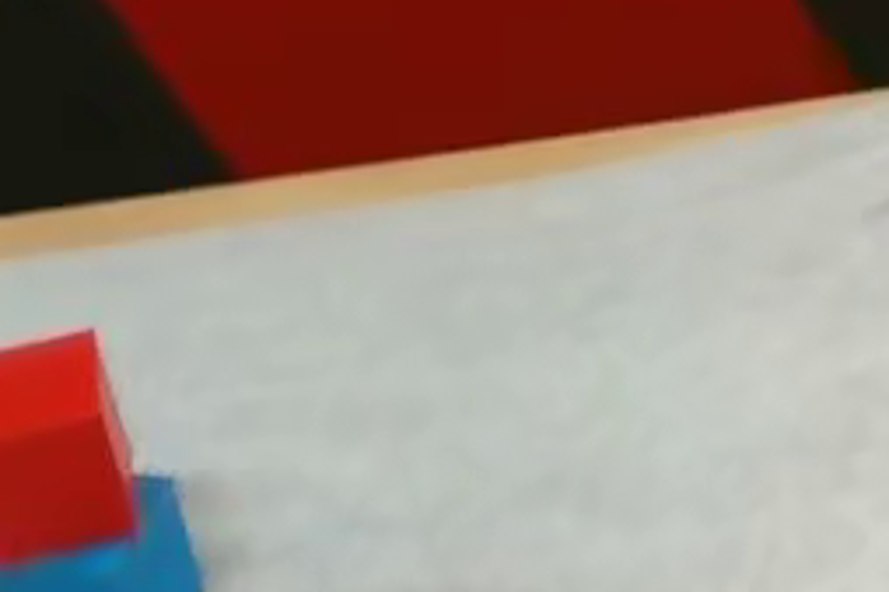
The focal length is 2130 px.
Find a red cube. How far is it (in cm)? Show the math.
Location: (33, 432)
Edge pixels: (15, 350), (60, 551)
Apparent span = √((60 - 15)² + (551 - 350)²) = 206 px
True span ≈ 5.1 cm
Depth = focal length · true span / apparent span = 2130 · 5.1 / 206 = 52.7 cm
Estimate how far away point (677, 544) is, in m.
0.55
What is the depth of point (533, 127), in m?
1.05
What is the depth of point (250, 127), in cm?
105.5
